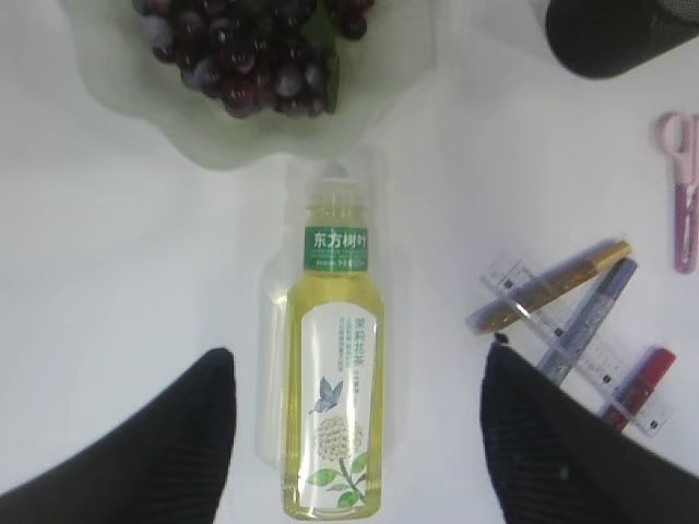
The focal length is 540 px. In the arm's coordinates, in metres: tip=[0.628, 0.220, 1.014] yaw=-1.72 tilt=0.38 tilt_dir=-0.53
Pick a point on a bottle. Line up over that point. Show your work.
Bottle: at (333, 401)
Going straight down, the gripper lands at: (306, 292)
Gap right in the picture ≈ 0.015 m
Gap up in the picture ≈ -0.060 m
Picture right, in the arm's axes = (cos(yaw), sin(yaw)) = (cos(-1.72), sin(-1.72)) = (-0.149, -0.989)
Picture up, in the arm's axes = (-sin(yaw), cos(yaw)) = (0.989, -0.149)
Move = gap right × picture right + gap up × picture up = 0.015 × (-0.149, -0.989) + (-0.060) × (0.989, -0.149) = (-0.062, -0.006) m
New position = tip + move = (0.628, 0.220) + (-0.062, -0.006) = (0.566, 0.214) m
Distance to move = √((-0.062)² + (-0.006)²) = 0.062 m
Lined up to begin with (within 0.02 m)? 0.062 ≥ 0.02, so no
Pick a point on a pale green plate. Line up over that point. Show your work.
Pale green plate: at (125, 79)
Going straight down, the gripper lands at: (306, 292)
Gap right in the picture ≈ -0.106 m
Gap up in the picture ≈ 0.127 m
Picture right, in the arm's axes = (cos(yaw), sin(yaw)) = (cos(-1.72), sin(-1.72)) = (-0.149, -0.989)
Picture up, in the arm's axes = (-sin(yaw), cos(yaw)) = (0.989, -0.149)
Move = gap right × picture right + gap up × picture up = -0.106 × (-0.149, -0.989) + 0.127 × (0.989, -0.149) = (0.141, 0.086) m
New position = tip + move = (0.628, 0.220) + (0.141, 0.086) = (0.769, 0.306) m
Distance to move = √(0.141² + 0.086²) = 0.165 m
Lined up to begin with (within 0.02 m)? 0.165 ≥ 0.02, so no
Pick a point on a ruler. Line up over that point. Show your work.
Ruler: at (601, 365)
Going straight down, the gripper lands at: (306, 292)
Gap right in the picture ≈ 0.216 m
Gap up in the picture ≈ -0.059 m
Picture right, in the arm's axes = (cos(yaw), sin(yaw)) = (cos(-1.72), sin(-1.72)) = (-0.149, -0.989)
Picture up, in the arm's axes = (-sin(yaw), cos(yaw)) = (0.989, -0.149)
Move = gap right × picture right + gap up × picture up = 0.216 × (-0.149, -0.989) + (-0.059) × (0.989, -0.149) = (-0.091, -0.205) m
New position = tip + move = (0.628, 0.220) + (-0.091, -0.205) = (0.537, 0.015) m
Distance to move = √((-0.091)² + (-0.205)²) = 0.224 m
Lined up to begin with (within 0.02 m)? 0.224 ≥ 0.02, so no
